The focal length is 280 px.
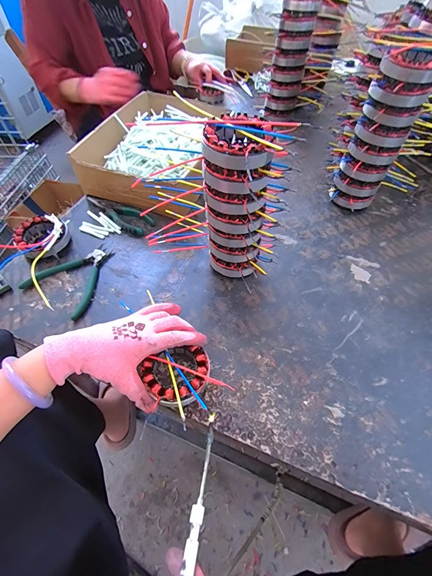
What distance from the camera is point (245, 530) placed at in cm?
70.8

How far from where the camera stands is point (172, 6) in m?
1.523

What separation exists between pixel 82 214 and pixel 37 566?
1.721 ft

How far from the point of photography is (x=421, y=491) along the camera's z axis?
30.9cm

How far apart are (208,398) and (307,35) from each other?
852mm

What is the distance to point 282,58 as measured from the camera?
0.711 m

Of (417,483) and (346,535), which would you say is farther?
(346,535)

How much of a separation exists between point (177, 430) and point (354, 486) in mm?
491

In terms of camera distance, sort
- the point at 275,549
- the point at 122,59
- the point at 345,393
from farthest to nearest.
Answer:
1. the point at 122,59
2. the point at 275,549
3. the point at 345,393

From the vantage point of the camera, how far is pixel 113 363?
1.057 feet

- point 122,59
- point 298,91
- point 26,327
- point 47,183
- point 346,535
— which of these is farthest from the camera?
point 47,183

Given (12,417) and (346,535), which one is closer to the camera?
(12,417)

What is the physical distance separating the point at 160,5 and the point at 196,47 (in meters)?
0.828

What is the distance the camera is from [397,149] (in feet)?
1.660

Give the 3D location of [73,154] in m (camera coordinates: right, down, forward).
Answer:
(-0.277, -0.259, 0.550)

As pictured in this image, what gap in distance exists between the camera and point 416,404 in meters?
0.364

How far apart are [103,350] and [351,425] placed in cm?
31.1

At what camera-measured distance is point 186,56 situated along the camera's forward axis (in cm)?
93.9

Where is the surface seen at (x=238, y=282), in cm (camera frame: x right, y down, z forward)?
(3.7, -0.9, 47.9)

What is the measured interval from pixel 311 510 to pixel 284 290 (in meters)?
0.641

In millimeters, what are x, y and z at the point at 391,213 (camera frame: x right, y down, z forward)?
(365, -155, 591)

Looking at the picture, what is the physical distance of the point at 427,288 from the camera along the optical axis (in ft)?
1.561
